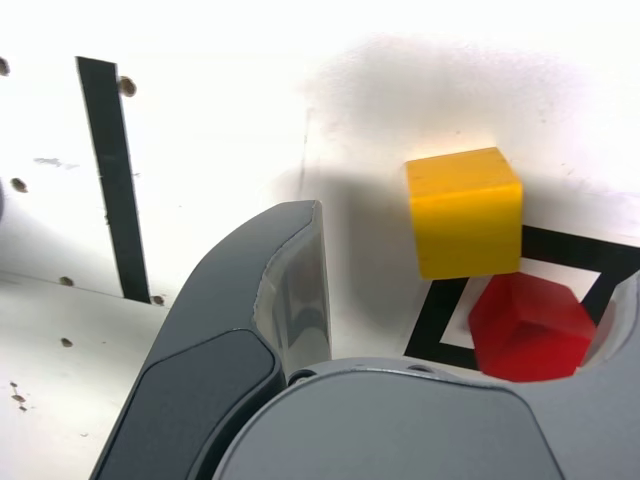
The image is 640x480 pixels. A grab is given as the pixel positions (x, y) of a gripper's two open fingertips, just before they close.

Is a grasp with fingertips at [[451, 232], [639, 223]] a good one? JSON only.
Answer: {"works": false, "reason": "finger_hits_object"}

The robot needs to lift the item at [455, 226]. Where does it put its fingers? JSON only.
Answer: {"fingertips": [[386, 212], [530, 192]]}

